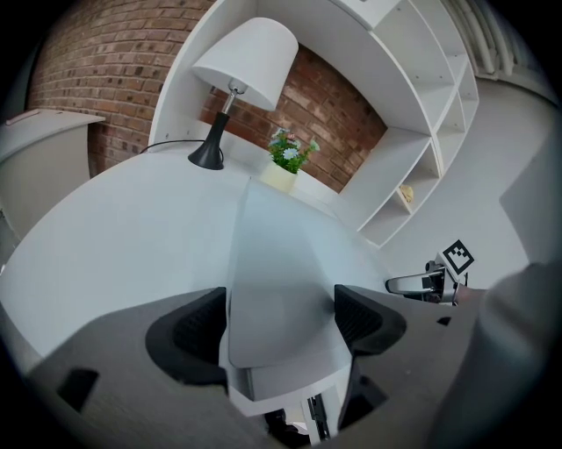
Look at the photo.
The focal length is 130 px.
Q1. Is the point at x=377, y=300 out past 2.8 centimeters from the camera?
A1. yes

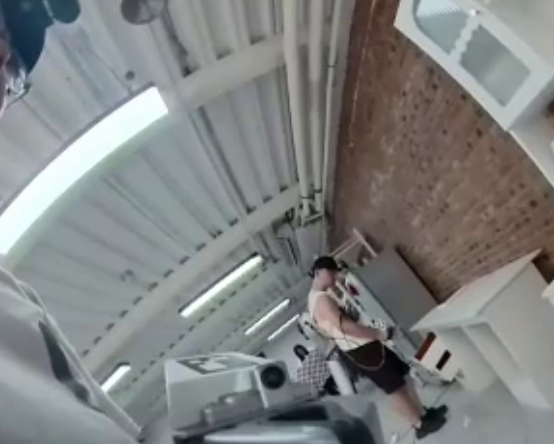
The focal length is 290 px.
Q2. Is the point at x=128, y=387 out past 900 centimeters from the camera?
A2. no

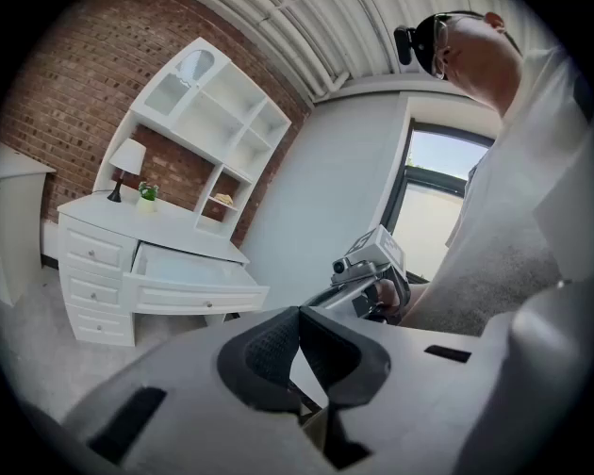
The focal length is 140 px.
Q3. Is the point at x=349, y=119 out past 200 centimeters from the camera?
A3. no

